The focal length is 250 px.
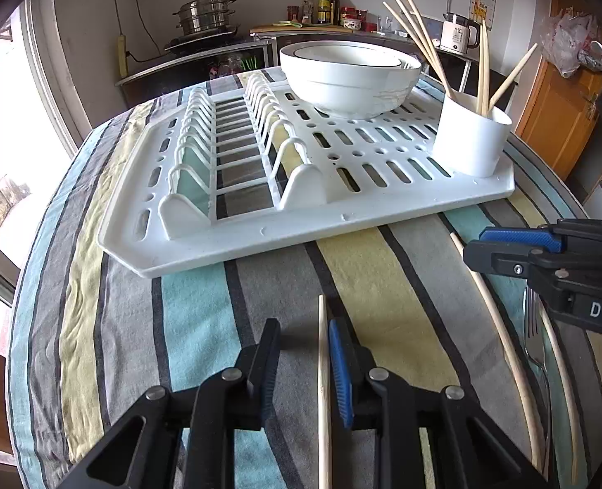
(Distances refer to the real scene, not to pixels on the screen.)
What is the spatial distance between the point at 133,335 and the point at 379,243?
0.166 meters

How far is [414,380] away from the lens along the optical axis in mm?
107

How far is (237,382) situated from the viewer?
0.071 metres

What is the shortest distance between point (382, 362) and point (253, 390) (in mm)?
73

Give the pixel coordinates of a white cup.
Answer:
[470,138]

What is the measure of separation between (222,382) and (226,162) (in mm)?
188

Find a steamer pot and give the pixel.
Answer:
(203,16)

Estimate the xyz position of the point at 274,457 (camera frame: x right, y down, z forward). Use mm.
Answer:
(-13, 99, 87)

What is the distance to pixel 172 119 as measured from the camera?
0.930ft

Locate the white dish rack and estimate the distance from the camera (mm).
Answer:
(348,220), 155 mm

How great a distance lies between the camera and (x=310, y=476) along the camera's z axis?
0.264 feet

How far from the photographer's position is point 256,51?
2.879 feet

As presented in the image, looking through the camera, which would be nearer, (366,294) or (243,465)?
(243,465)

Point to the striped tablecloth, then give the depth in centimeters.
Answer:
[394,290], 13.9 centimeters

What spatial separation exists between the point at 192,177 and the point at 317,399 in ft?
0.538

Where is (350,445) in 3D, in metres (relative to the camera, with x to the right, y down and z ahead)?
(0.023, 0.094, 0.090)

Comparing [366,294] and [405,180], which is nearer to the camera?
[366,294]

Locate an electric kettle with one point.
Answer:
(458, 34)

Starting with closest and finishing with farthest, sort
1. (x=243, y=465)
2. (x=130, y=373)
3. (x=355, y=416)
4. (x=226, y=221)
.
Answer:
(x=355, y=416) → (x=243, y=465) → (x=130, y=373) → (x=226, y=221)

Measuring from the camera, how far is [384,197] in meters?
0.171

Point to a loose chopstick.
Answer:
(323, 394)

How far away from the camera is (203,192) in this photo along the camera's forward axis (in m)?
0.177

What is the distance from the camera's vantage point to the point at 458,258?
15.0 cm
